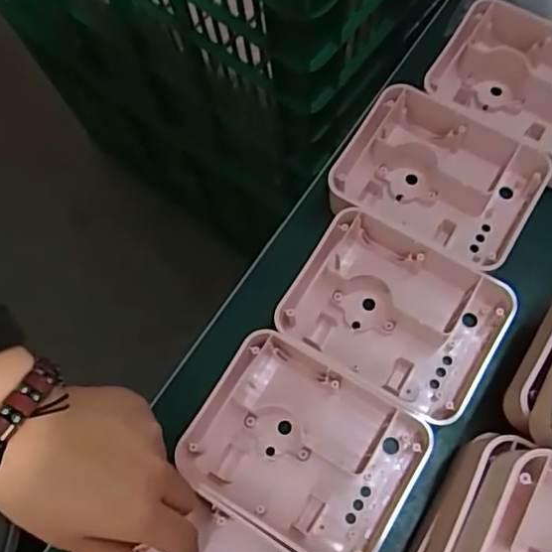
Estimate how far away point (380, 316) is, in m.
0.37
